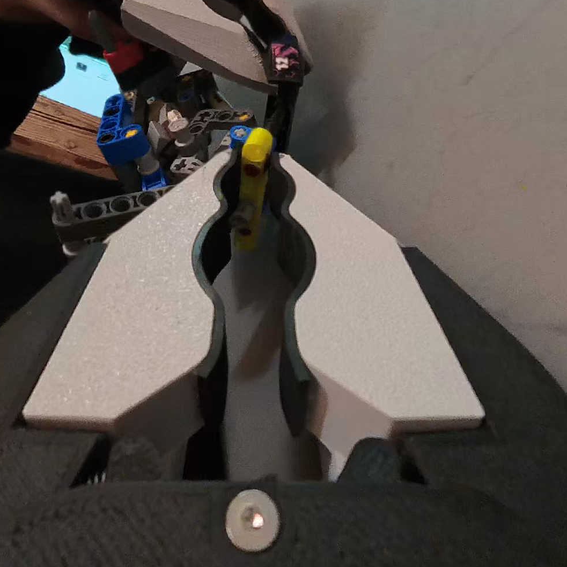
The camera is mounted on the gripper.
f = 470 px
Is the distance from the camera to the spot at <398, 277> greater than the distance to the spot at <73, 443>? Yes.
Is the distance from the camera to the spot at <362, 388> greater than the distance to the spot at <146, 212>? No.
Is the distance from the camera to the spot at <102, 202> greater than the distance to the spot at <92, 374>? Yes.
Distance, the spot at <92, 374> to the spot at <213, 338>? 1.9 centimetres.
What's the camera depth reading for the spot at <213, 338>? 7.7 centimetres.
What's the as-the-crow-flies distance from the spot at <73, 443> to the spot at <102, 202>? 8.6 centimetres.
